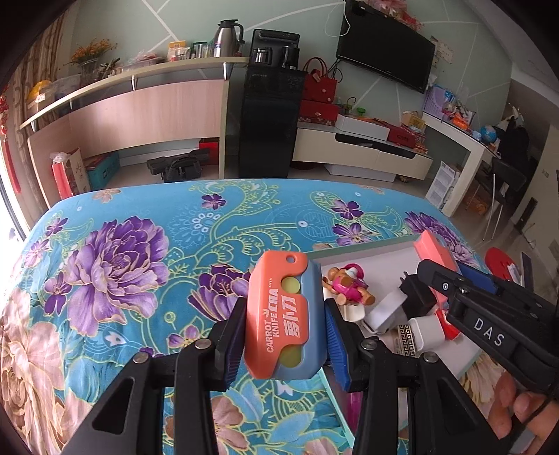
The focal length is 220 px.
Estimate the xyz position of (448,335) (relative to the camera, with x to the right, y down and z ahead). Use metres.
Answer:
(0.226, 0.121, 0.210)

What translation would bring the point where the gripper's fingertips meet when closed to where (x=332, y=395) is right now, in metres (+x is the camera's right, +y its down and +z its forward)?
(0.042, 0.093, 0.019)

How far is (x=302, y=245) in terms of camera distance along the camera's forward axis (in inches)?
12.51

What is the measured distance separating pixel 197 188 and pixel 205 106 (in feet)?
3.459

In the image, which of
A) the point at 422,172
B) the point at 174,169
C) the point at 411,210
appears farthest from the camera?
the point at 422,172

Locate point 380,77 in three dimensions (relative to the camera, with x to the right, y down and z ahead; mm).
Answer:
(805, -1404, 1223)

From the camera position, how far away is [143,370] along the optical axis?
2.23 inches

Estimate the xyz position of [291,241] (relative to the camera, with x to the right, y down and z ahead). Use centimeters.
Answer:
(1.1, -0.8, 31.8)

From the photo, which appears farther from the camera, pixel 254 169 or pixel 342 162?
pixel 342 162

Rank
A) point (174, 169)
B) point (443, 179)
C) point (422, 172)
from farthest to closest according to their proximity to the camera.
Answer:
point (422, 172), point (443, 179), point (174, 169)

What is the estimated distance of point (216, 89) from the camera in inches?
38.72

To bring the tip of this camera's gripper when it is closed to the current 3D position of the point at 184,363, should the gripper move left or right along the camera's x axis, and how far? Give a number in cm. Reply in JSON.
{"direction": "left", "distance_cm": 3.5}

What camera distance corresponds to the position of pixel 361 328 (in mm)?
228

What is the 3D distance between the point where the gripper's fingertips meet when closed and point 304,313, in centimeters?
2.9

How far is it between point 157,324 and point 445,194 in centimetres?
197.2

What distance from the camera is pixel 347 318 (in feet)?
0.693

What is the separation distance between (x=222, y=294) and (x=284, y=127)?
1.157 meters

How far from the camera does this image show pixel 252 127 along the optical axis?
1083 mm

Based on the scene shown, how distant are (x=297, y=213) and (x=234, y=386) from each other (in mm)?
279

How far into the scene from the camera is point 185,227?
0.303m

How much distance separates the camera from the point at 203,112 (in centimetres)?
107.4

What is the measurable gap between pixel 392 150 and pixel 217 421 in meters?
1.788

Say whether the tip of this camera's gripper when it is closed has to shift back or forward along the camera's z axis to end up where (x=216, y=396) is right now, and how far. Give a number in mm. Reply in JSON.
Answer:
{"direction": "forward", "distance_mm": 27}

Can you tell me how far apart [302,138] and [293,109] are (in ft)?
0.698

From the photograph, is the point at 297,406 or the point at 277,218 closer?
the point at 297,406

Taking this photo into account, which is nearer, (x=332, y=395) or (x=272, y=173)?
(x=332, y=395)

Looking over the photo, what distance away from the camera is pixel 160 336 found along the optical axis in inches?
7.38
